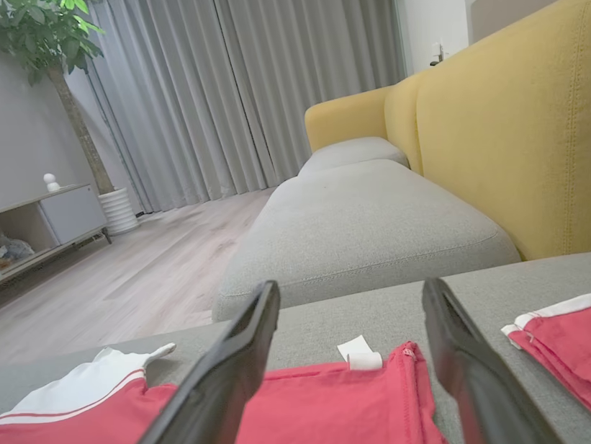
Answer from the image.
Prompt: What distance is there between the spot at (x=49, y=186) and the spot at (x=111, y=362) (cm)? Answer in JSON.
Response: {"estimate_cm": 294.9}

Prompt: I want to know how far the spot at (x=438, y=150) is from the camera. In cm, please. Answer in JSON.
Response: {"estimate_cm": 116.5}

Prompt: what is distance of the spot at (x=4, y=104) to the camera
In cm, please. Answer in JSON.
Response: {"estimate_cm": 284.7}

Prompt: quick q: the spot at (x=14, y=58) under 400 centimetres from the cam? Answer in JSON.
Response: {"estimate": true}

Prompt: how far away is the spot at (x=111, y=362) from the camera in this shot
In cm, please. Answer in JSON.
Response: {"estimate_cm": 39.9}

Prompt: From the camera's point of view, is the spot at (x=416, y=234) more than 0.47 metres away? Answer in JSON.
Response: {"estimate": true}

